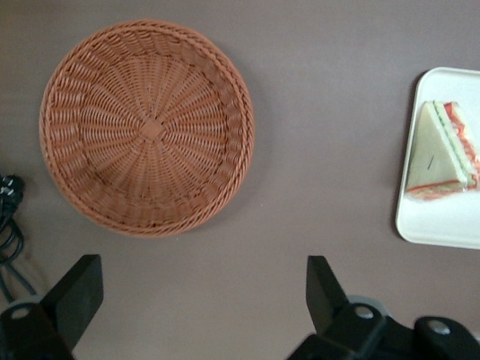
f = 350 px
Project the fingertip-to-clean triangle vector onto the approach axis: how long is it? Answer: 296 mm forward.
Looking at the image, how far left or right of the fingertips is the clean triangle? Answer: Roughly 292 mm right for the clean triangle.
